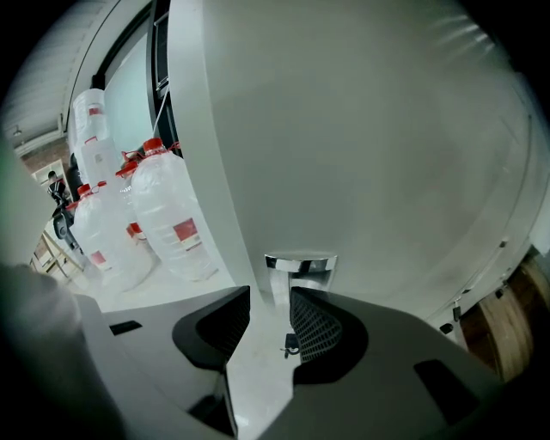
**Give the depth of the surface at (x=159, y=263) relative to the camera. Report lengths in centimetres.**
55 centimetres

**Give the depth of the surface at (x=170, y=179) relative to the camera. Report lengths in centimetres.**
29 centimetres

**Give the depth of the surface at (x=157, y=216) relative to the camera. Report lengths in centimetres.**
31 centimetres

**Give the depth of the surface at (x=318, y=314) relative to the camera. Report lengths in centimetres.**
7 centimetres

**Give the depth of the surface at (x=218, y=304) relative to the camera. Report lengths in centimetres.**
7 centimetres

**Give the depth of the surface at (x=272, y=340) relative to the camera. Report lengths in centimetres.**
26 centimetres

